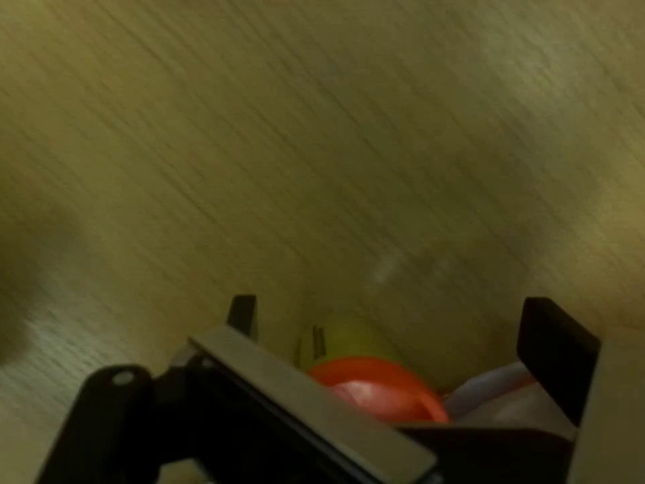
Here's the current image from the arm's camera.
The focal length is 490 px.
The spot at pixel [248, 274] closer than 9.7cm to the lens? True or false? false
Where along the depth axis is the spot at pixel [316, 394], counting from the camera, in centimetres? 9.1cm
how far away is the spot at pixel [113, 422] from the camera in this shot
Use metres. 0.086m
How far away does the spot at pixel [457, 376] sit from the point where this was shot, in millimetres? 192mm
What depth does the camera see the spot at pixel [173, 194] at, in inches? 6.7in
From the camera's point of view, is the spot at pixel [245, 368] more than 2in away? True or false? true
